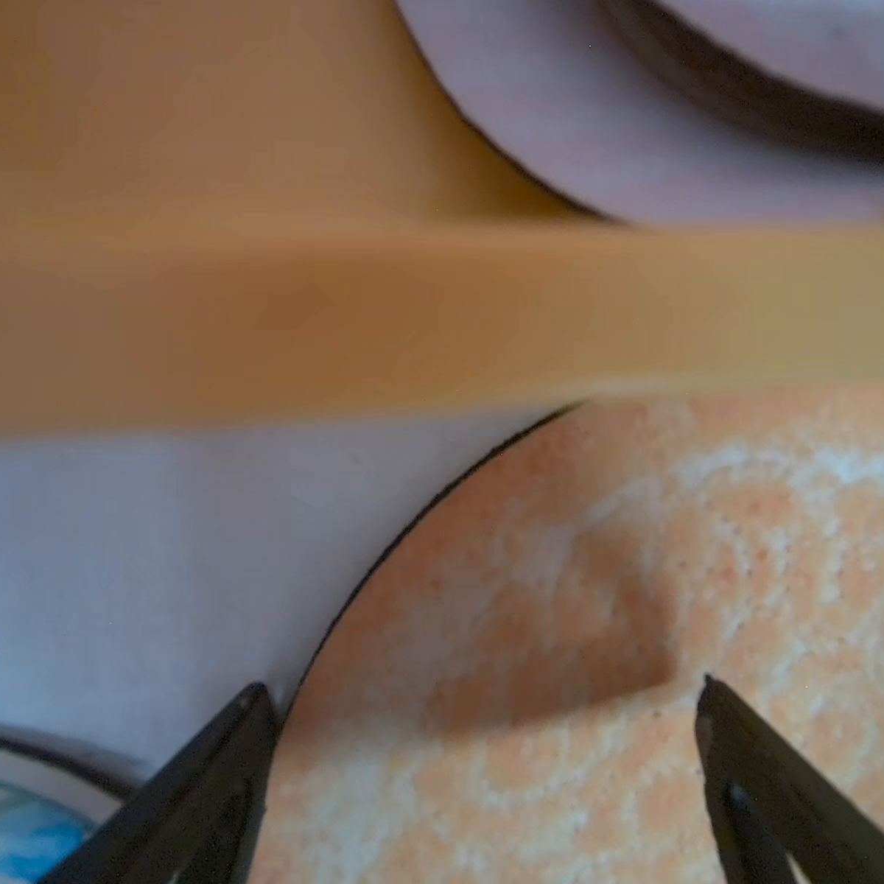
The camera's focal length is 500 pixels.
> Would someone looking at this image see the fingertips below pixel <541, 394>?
yes
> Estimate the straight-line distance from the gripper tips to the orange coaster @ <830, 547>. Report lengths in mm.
roughly 84 mm
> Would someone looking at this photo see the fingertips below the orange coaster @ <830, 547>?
yes
